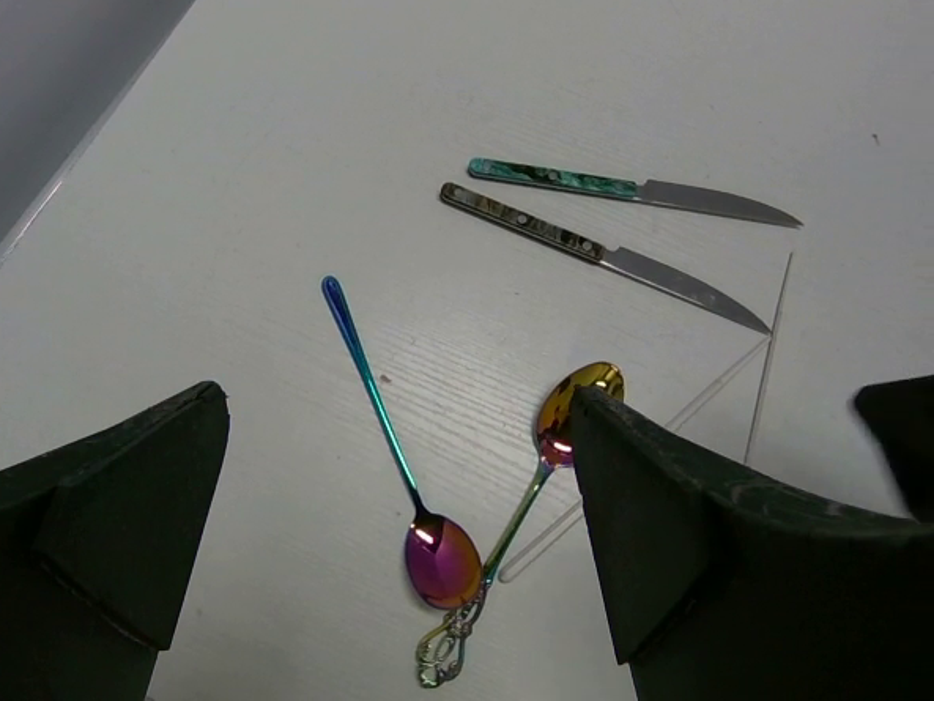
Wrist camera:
The side of the gripper that the gold-bowled spoon @ (558,408) is on is the right.
The gap from the gripper tips to the magenta-bowled spoon @ (444,561) is around 21 centimetres.
Along where the gripper points, the separation between its tips and the gold-bowled spoon @ (558,408) is 11 centimetres.
